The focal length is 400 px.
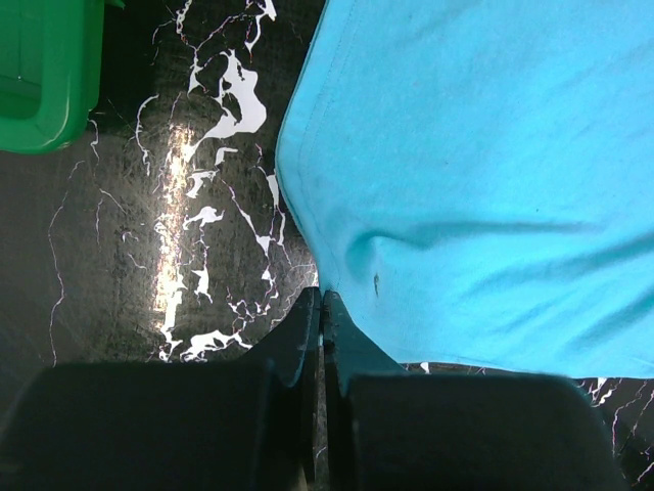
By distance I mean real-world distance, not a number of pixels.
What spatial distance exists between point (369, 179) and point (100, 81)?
143 millimetres

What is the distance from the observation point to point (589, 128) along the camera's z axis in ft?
0.775

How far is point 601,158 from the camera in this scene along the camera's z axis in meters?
0.243

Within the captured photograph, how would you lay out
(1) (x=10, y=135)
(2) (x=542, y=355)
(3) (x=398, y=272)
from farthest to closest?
1. (2) (x=542, y=355)
2. (3) (x=398, y=272)
3. (1) (x=10, y=135)

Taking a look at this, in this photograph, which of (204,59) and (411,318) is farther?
(411,318)

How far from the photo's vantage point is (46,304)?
22.0 cm

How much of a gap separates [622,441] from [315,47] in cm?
38.4

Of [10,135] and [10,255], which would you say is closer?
[10,135]

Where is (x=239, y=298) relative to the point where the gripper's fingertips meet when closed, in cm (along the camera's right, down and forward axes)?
(-5.1, 1.0, 8.7)

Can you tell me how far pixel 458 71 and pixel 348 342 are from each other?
18.0cm

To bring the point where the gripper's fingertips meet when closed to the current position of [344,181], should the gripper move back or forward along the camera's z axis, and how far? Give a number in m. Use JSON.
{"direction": "forward", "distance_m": 0.071}

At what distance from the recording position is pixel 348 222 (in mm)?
226

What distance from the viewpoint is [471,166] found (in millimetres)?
230

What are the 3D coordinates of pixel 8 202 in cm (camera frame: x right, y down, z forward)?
(-16.3, -2.4, 20.0)

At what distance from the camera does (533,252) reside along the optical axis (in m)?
0.254

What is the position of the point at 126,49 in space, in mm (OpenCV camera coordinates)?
(-96, -95, 188)

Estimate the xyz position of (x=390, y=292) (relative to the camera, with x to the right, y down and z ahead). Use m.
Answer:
(0.038, 0.026, 0.245)

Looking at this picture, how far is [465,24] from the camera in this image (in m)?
0.206

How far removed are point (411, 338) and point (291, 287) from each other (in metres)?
0.086

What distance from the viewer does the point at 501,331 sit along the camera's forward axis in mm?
270

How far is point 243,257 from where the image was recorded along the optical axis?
0.750ft

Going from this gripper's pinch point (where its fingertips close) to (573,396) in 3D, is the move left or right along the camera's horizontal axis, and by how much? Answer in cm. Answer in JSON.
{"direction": "right", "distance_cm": 2.2}

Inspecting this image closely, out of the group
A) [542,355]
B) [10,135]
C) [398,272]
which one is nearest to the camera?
[10,135]

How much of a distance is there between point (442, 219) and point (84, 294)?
210 mm

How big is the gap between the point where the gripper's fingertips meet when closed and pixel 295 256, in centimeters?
8.7

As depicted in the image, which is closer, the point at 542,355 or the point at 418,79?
the point at 418,79

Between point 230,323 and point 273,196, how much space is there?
0.082 meters
